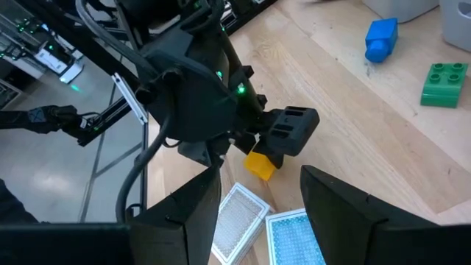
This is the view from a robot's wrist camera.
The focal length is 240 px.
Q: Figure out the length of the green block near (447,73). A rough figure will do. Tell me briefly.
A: The real-world length of the green block near (447,73) comes to approximately 5cm.
